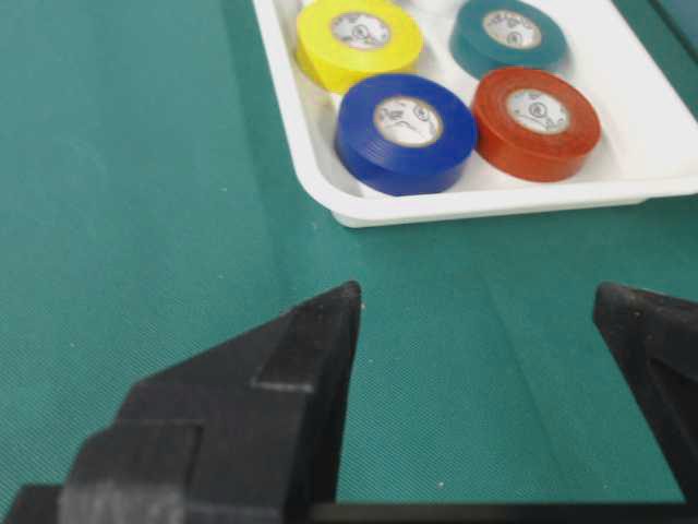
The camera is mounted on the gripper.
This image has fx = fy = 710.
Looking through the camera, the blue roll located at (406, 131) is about 0.370 m away.
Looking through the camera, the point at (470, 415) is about 0.305 m away.
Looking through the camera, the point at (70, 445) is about 0.272 m away.
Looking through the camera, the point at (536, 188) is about 0.332 m away.
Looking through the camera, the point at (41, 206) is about 0.336 m away.
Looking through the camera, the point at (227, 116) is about 0.390 m away.
